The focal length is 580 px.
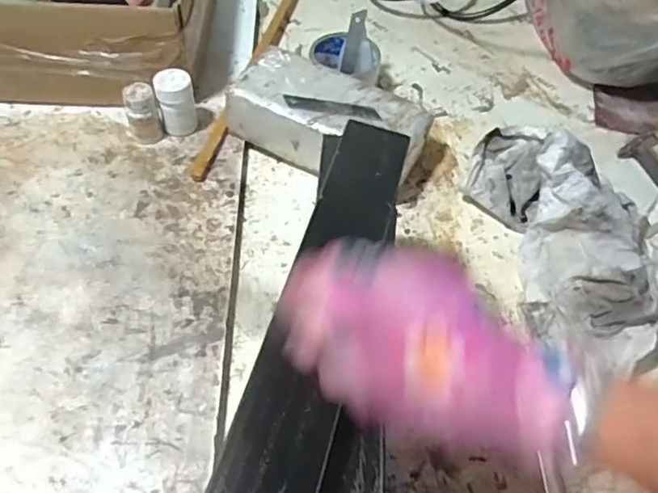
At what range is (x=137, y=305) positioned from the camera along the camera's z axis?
1.696ft

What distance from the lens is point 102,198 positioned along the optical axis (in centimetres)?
59.1

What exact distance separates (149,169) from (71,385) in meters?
0.24

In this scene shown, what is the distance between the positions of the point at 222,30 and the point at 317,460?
2.172 feet

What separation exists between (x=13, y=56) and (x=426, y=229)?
471 mm

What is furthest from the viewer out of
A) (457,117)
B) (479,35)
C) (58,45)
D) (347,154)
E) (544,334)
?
(479,35)

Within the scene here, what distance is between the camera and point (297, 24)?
822 millimetres

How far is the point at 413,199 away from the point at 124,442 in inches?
14.63

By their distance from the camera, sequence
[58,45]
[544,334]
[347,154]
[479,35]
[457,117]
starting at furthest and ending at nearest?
[479,35] > [457,117] > [58,45] > [544,334] > [347,154]

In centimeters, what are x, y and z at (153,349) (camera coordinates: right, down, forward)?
(-14.8, 8.7, 49.2)

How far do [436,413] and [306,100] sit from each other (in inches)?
17.13

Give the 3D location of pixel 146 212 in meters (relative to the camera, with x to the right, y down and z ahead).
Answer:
(-0.183, -0.034, 0.584)

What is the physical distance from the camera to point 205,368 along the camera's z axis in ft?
1.59

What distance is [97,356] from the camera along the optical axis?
0.49m

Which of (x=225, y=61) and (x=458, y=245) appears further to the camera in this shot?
(x=225, y=61)

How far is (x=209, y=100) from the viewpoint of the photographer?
695 mm

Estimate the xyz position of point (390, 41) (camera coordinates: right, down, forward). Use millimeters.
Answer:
(84, -283, 806)

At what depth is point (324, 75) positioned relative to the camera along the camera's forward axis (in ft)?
2.11

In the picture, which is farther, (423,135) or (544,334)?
(423,135)

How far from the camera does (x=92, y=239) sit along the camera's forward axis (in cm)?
55.9

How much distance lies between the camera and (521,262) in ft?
1.90

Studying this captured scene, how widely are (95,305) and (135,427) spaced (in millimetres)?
123

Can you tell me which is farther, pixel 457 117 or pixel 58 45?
pixel 457 117
